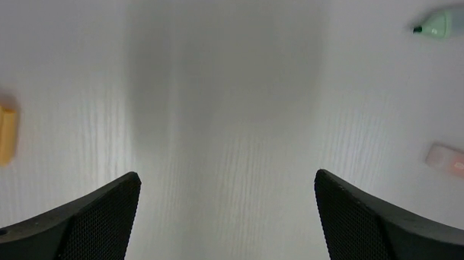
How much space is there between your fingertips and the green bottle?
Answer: 24.7 centimeters
